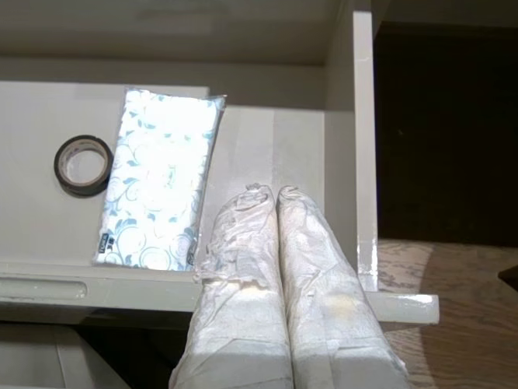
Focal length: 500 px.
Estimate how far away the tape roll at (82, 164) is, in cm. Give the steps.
Actual span ≈ 6.9 cm
Edge pixels: (75, 195), (90, 135)
Apparent span = sqrt((90 - 75)^2 + (195 - 135)^2) = 62 px
Distance = focal length * actual span / apparent span = 500 * 6.9 / 62 = 55.6 cm
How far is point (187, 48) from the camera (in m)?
0.56
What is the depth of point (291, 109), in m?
0.57
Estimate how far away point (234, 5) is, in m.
0.48
